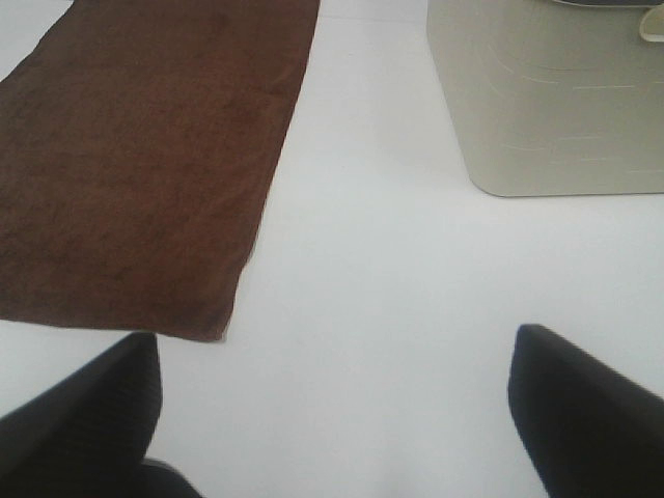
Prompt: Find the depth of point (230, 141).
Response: Roughly 0.508 m.

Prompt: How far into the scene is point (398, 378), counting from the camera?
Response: I'd say 0.365 m.

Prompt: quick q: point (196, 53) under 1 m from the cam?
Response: yes

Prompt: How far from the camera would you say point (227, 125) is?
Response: It's 0.523 m away.

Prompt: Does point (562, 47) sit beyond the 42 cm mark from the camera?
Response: no

